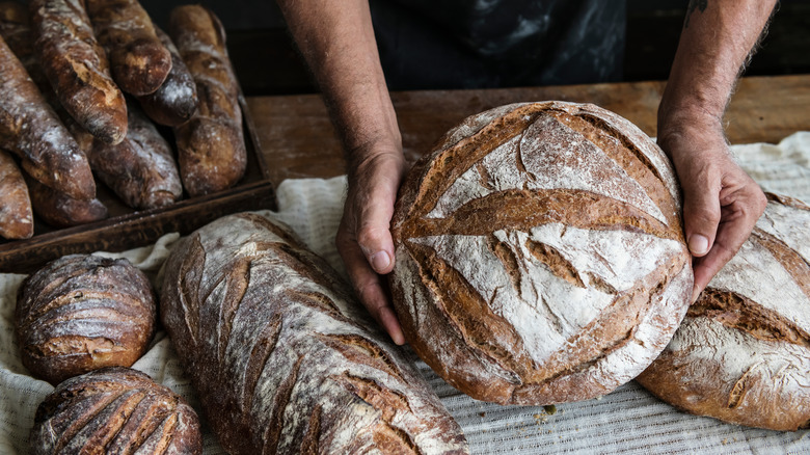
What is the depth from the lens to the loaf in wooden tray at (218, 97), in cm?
127.4
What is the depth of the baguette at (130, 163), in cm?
122.8
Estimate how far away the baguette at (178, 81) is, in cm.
123.1
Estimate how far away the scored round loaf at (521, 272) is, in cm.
99.9
